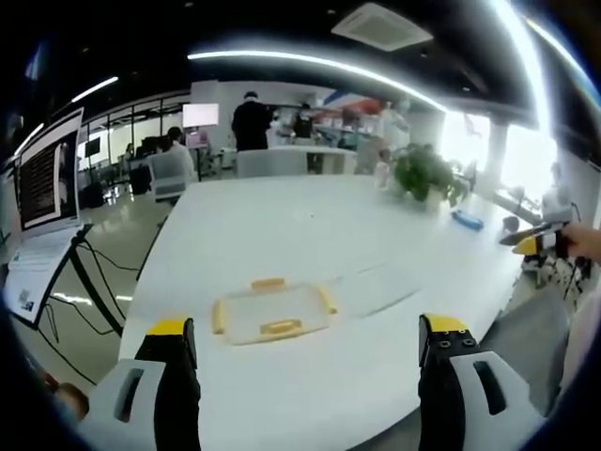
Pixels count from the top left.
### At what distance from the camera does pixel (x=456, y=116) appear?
3.42 metres

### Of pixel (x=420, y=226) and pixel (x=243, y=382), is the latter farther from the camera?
no

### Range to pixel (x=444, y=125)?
3.82 metres

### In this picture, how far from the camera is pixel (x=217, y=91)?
3.76 metres

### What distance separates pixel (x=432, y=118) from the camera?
4.09 metres

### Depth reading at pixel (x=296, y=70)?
3.81 metres

